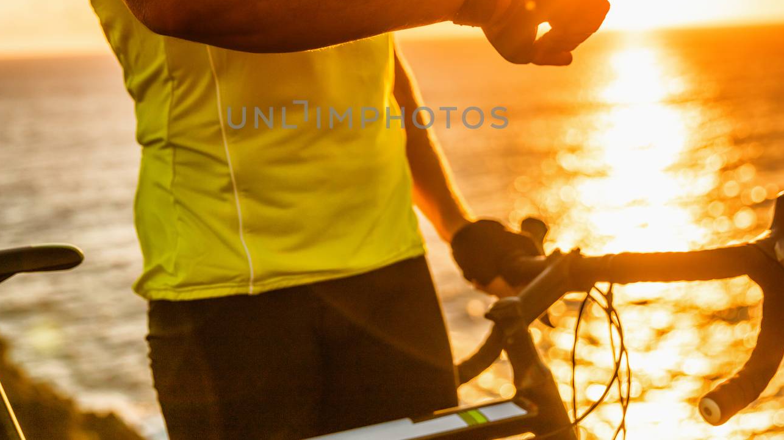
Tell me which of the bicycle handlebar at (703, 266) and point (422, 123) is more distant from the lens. point (422, 123)
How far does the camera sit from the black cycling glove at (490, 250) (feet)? 4.2 feet
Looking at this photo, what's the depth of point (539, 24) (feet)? 3.3 feet
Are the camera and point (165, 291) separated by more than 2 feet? yes
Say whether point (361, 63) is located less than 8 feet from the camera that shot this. yes
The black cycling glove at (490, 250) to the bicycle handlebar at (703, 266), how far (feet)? 1.0 feet
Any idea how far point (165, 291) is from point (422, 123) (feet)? 1.4 feet
